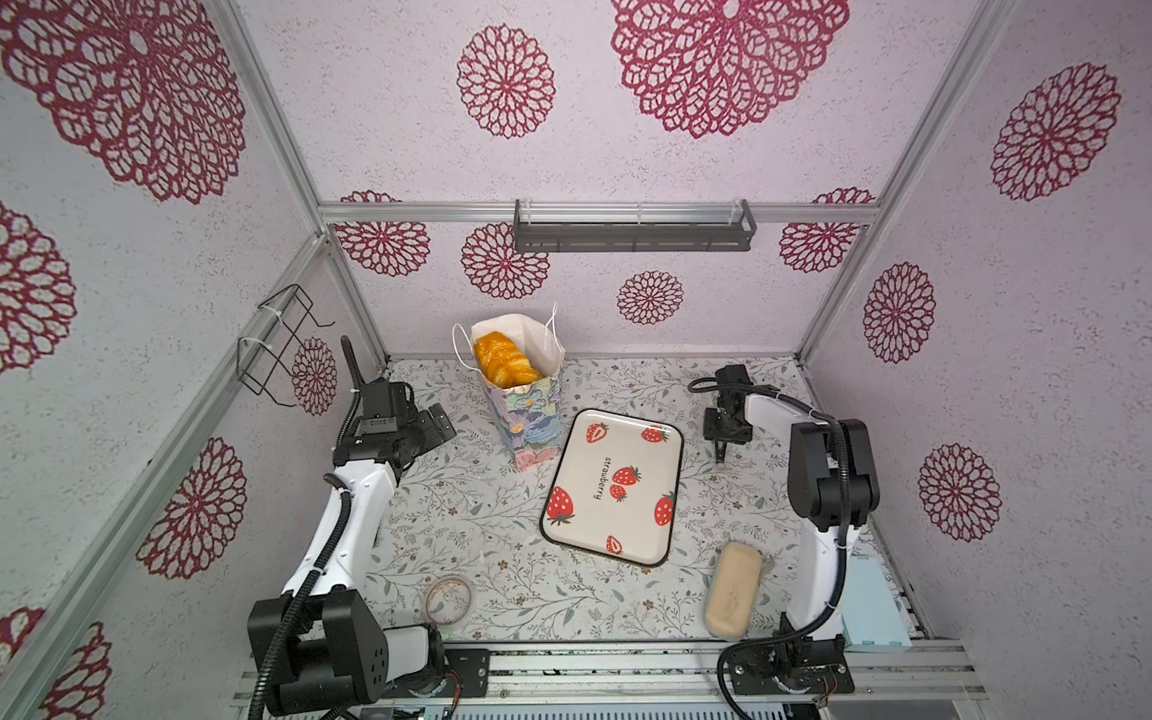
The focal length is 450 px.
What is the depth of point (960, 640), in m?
0.79
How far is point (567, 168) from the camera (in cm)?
89.3
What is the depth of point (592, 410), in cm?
111.0
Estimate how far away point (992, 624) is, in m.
0.74
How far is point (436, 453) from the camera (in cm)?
104.5
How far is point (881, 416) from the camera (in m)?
0.99
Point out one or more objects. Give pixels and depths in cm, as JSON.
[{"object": "clear tape roll", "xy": [450, 596], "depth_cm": 84.3}, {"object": "beige oblong bread loaf", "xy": [736, 573], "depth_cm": 83.8}]
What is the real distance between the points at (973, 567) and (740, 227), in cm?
75.3
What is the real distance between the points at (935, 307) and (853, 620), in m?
0.60
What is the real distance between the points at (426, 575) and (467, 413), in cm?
39.6
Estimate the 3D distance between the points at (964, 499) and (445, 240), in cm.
113.7
